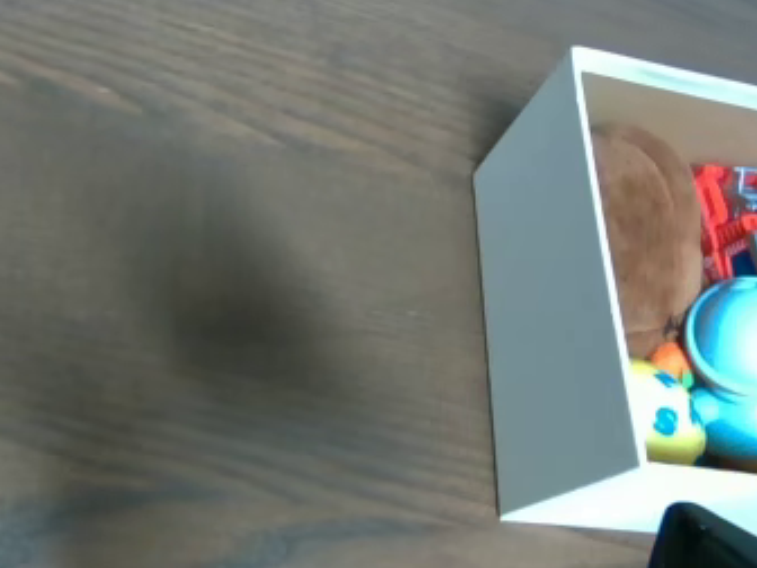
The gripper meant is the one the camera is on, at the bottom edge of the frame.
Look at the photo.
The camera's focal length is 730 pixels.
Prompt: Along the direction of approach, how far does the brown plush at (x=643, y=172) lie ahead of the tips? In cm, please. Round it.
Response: Along where the gripper points, the separation between its tips and the brown plush at (x=643, y=172) is 23 cm.

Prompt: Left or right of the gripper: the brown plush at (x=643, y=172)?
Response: To center on the brown plush at (x=643, y=172), the arm must translate right.

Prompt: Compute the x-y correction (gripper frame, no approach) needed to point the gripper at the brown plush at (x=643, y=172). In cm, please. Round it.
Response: The alignment correction needed for the brown plush at (x=643, y=172) in the tool frame is 15 cm right and 2 cm down.

